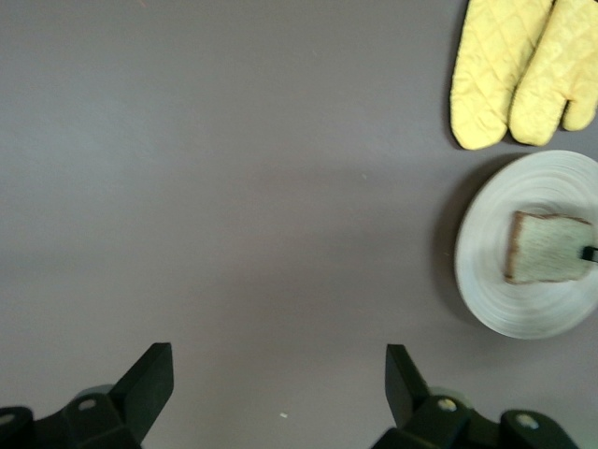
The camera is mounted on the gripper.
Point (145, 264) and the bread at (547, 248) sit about 60cm from each other.
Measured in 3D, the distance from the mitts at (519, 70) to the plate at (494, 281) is 32cm.
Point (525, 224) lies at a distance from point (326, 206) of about 30cm.
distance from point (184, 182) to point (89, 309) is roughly 21cm
